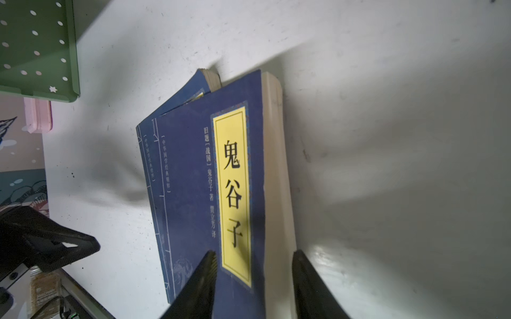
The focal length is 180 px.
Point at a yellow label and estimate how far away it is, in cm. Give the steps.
Location: (229, 124)
Opposite edges: (229, 112), (238, 277)
Size in pixels = √((238 − 229)² + (277 − 112)²) = 165 px
Real size ≈ 9.7 cm
Distance = focal length × real size / size in pixels = 180 × 9.7 / 165 = 10.6 cm
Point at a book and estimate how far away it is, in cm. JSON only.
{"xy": [203, 83], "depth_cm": 13.2}
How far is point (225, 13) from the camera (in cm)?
13.6
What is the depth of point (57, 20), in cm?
30.9
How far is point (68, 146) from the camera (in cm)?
37.7
